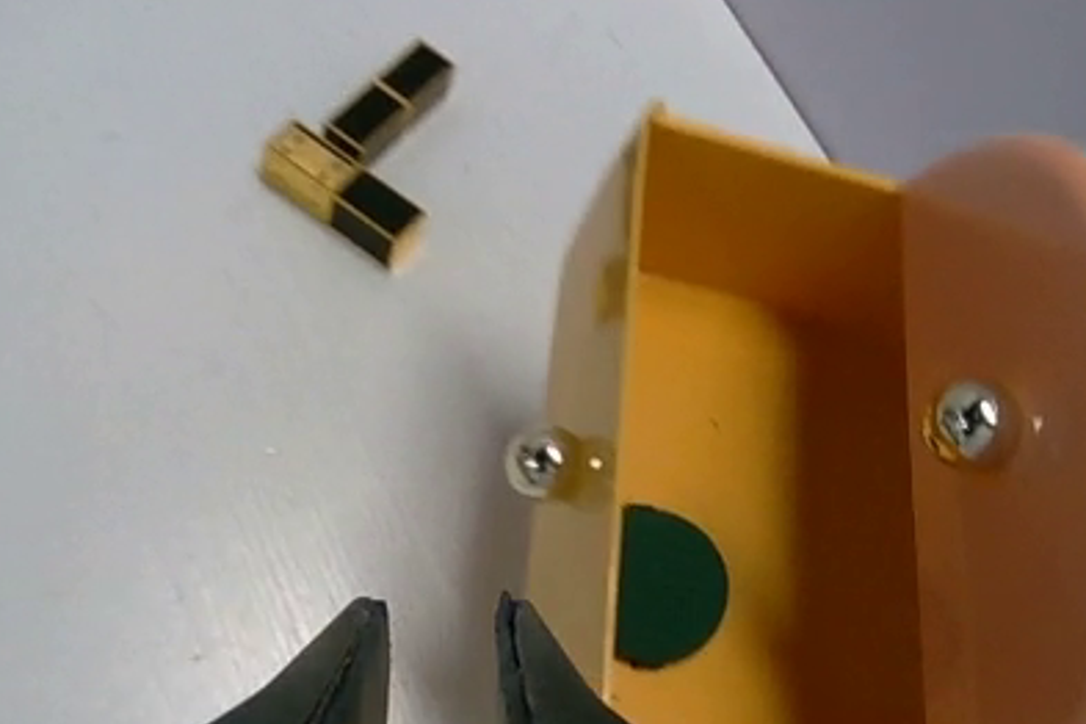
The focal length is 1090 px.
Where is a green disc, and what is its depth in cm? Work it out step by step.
Position in the image: (672, 570)
Edge pixels: (669, 663), (676, 514)
Span in the image = sqrt((676 - 669)**2 + (663 - 514)**2) = 149 px
Physical span ~ 4.9 cm
Depth = focal length * physical span / span in the image = 1090 * 4.9 / 149 = 35.8 cm
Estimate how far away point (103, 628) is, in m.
0.402
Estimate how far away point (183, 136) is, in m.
0.491
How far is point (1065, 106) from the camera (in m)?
0.462
